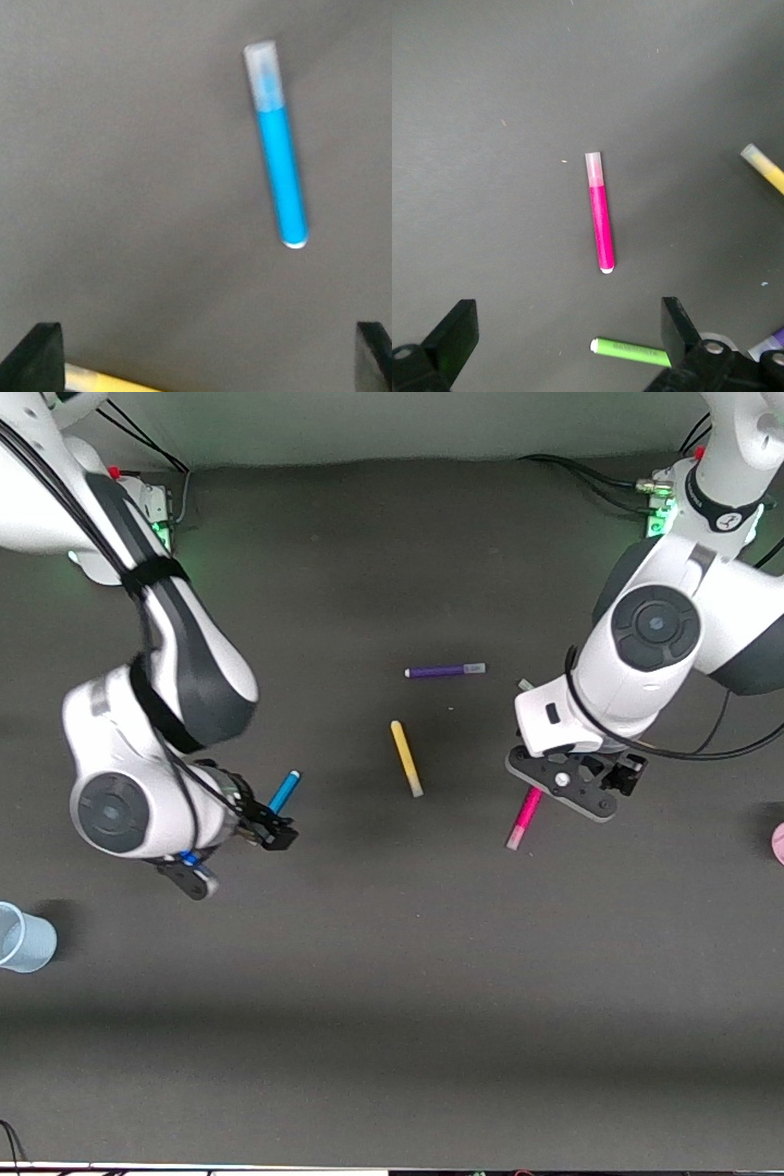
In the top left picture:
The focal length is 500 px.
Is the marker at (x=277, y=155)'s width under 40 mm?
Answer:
Yes
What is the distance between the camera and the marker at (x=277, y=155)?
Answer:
The camera sees the marker at (x=277, y=155) at a depth of 29.1 cm.
